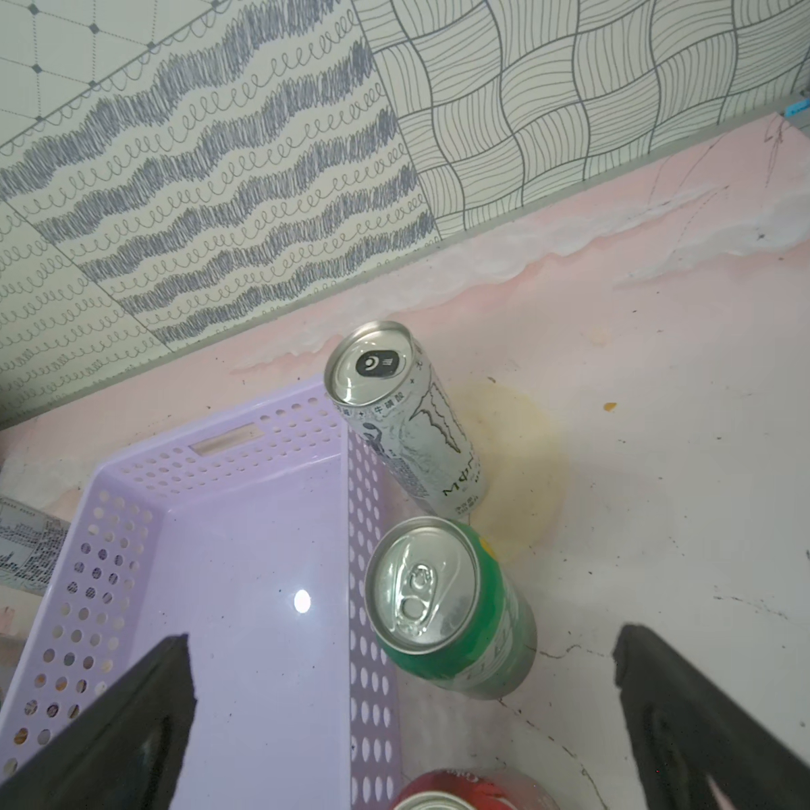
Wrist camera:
How far are the fingers' ends from the silver-white can at column 382, row 383 (cm)? Answer: approximately 14.8 centimeters
Along the gripper's pointing direction, would the lavender basket at column 229, row 524 lie beyond a 51 centimeters advance? True or false? Answer: false
What's the depth to the bright green can at column 454, row 626 (cm)? Answer: approximately 18.7 centimeters
Estimate how far the lavender basket at column 229, row 524 sits to the left or right of the gripper tips. Use cm. Answer: left 15.9 centimeters
Is the bright green can at column 454, row 626 on the gripper's right or left side? Answer: right
